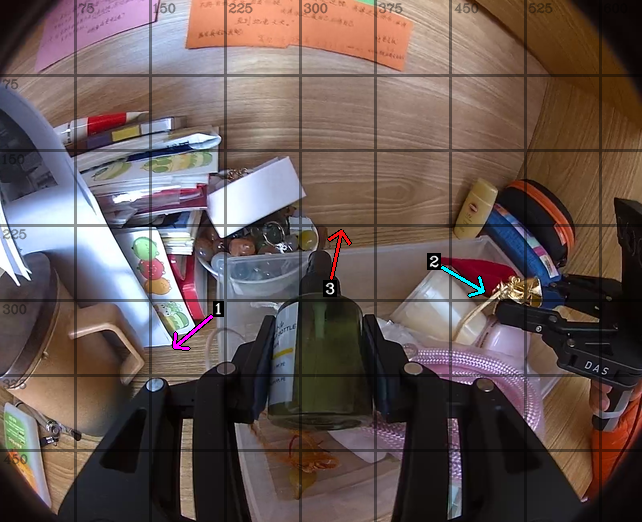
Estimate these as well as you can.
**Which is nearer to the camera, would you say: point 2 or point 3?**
Measured from the camera, the closer of point 2 and point 3 is point 2.

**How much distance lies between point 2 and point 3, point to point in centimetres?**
distance from point 2 to point 3 is roughly 19.0 cm

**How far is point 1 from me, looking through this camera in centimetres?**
The z-distance from the camera to point 1 is 17.2 cm.

